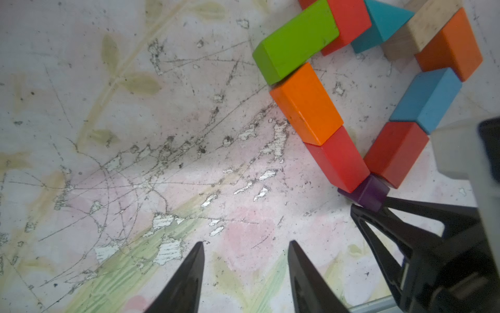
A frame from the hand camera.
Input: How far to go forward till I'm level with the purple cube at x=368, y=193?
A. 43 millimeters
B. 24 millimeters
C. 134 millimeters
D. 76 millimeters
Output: D. 76 millimeters
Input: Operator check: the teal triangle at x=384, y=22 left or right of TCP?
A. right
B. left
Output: A. right
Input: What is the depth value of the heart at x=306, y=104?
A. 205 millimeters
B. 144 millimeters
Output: B. 144 millimeters
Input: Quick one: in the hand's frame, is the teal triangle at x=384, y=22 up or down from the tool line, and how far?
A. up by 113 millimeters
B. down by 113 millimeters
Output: A. up by 113 millimeters
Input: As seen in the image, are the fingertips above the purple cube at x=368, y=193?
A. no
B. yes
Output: A. no
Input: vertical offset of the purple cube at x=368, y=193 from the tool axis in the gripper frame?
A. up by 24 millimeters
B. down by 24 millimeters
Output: B. down by 24 millimeters
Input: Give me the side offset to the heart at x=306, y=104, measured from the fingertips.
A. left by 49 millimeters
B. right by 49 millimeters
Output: B. right by 49 millimeters
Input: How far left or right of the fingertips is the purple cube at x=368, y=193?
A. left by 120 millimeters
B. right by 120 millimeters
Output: B. right by 120 millimeters
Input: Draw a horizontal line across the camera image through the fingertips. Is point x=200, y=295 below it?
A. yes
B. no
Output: A. yes
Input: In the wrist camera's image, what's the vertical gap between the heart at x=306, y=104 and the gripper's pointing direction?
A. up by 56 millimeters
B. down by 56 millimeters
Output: A. up by 56 millimeters
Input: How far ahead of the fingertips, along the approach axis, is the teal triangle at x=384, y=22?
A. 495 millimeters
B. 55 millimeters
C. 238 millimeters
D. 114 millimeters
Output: D. 114 millimeters
